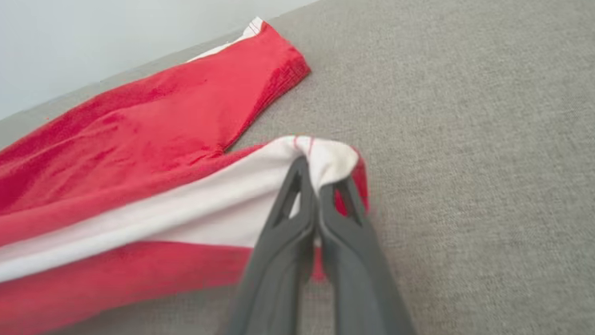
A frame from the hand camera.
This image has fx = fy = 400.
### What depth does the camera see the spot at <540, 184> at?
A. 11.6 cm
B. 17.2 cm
B. 17.2 cm

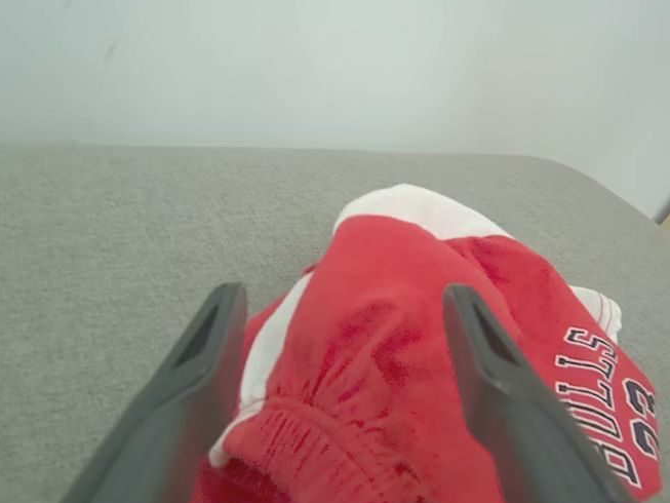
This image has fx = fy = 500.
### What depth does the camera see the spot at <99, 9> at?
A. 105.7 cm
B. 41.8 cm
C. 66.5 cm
B. 41.8 cm

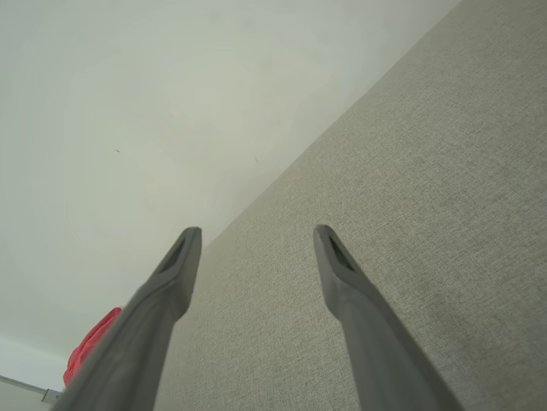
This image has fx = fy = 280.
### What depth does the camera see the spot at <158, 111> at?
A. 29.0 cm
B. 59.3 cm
B. 59.3 cm

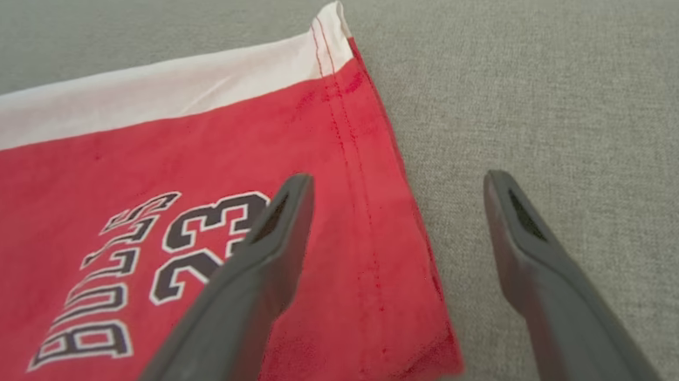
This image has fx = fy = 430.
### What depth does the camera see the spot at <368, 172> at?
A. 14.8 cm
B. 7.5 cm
A. 14.8 cm

